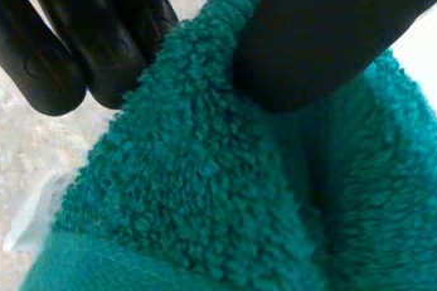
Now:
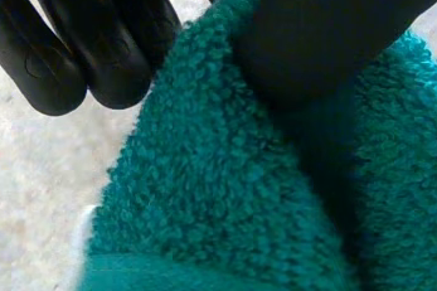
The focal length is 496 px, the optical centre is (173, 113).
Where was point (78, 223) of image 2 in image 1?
hidden
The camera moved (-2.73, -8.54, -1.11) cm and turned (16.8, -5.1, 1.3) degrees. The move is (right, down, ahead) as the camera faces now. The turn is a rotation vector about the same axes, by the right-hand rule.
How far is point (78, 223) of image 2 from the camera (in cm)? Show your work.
Match in image 1: hidden, so can't triangulate
Estimated depth ≈ 61.2 cm
